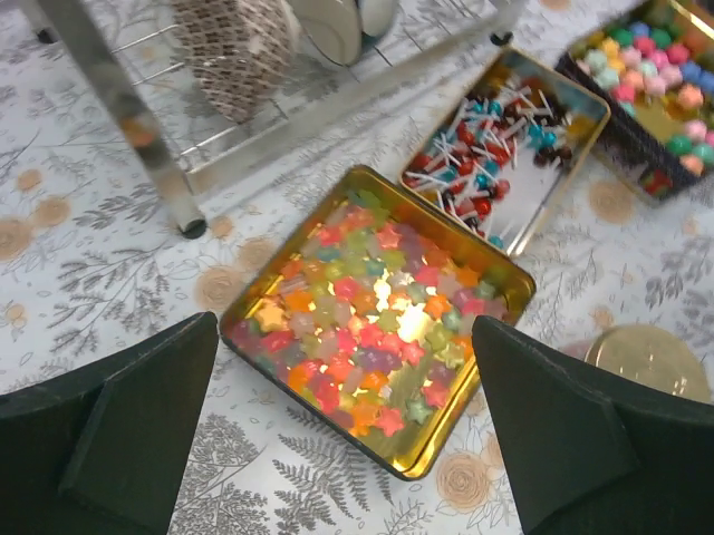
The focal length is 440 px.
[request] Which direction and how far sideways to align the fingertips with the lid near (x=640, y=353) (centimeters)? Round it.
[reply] 20 centimeters to the right
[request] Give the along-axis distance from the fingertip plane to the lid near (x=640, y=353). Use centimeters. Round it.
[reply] roughly 6 centimeters
